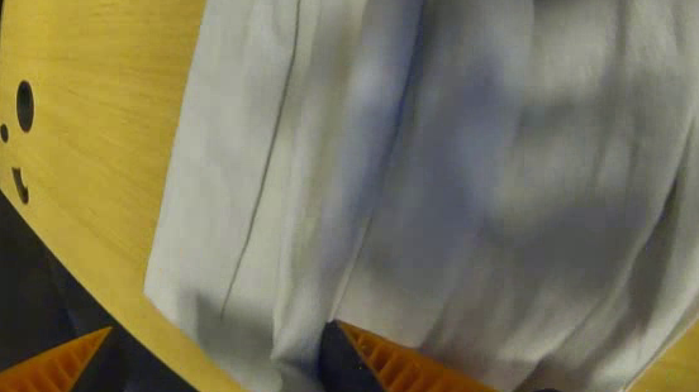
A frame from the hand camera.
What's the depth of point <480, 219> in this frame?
115 mm
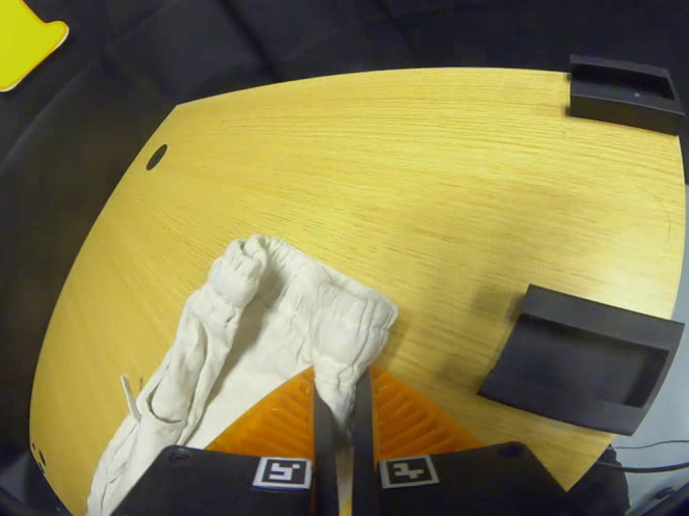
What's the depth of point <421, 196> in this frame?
200 mm
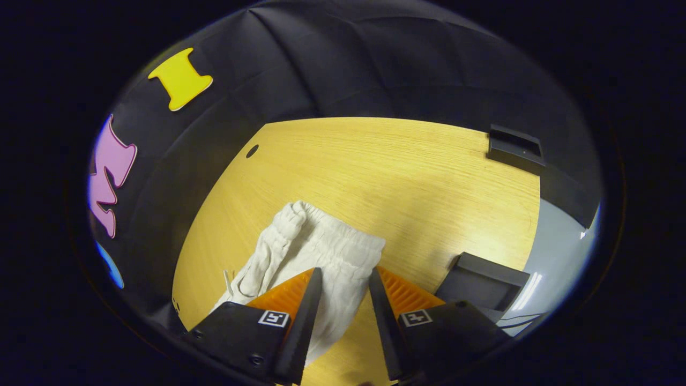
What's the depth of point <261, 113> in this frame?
536 mm
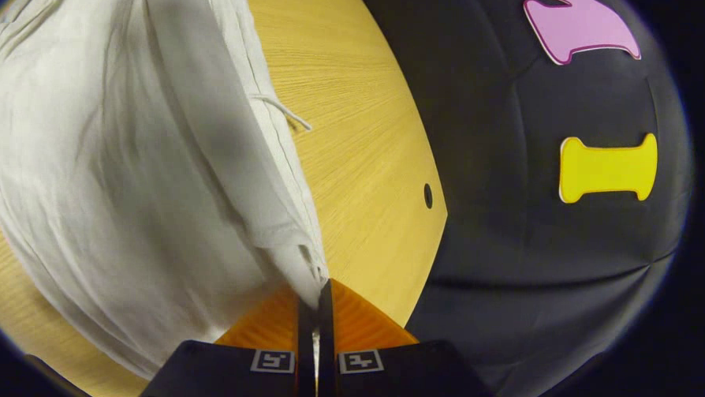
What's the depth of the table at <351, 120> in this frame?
298 mm
